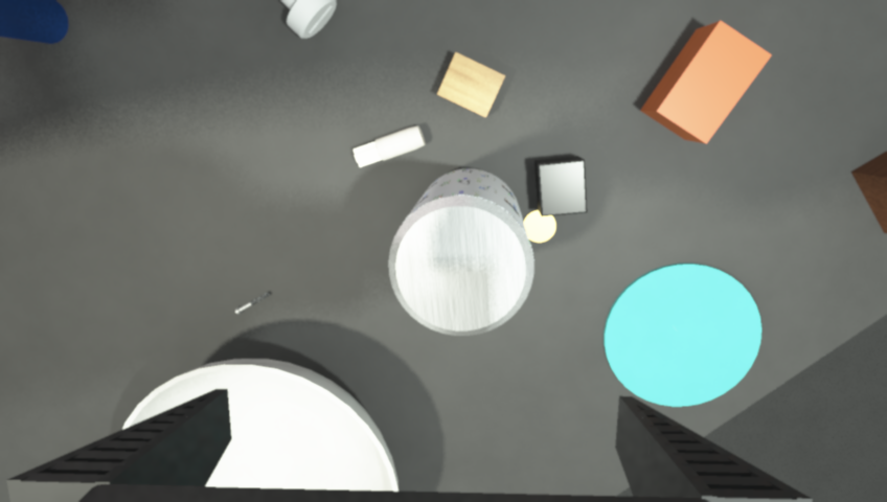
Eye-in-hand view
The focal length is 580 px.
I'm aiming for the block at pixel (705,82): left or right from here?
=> right
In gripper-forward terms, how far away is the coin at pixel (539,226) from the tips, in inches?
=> 8.9 inches
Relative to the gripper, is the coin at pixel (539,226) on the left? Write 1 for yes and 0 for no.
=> 0
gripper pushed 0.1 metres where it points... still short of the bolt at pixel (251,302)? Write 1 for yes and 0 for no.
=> 1
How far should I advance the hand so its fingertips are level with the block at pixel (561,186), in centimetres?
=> 20.0 centimetres
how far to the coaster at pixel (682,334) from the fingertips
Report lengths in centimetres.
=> 27.7 centimetres
